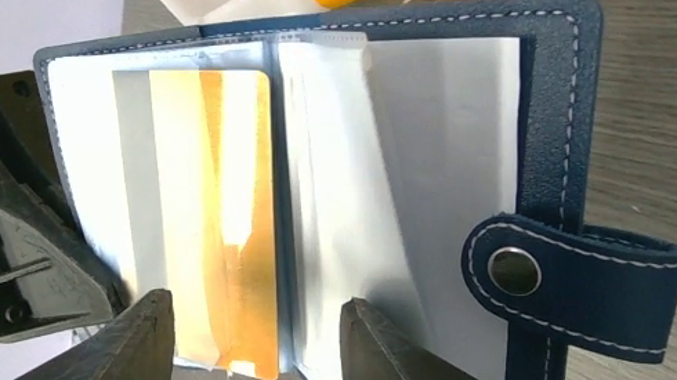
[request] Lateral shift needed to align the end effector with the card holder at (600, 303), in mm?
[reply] right 59 mm
